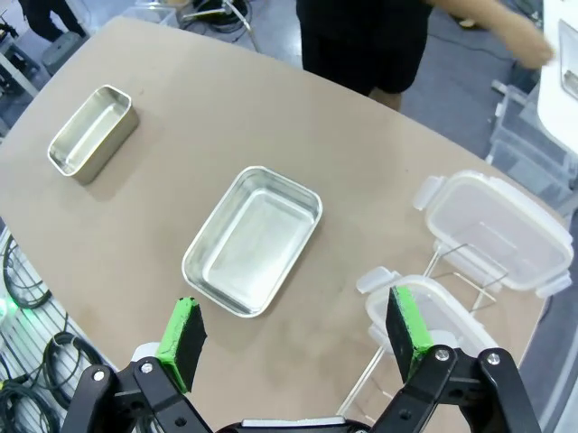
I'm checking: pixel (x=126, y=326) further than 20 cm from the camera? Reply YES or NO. YES
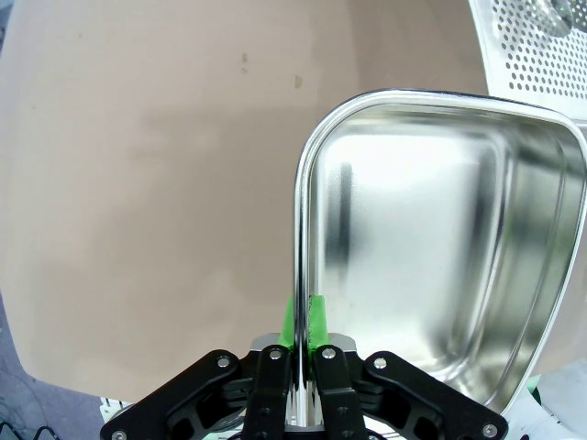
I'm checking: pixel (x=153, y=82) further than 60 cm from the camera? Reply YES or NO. NO
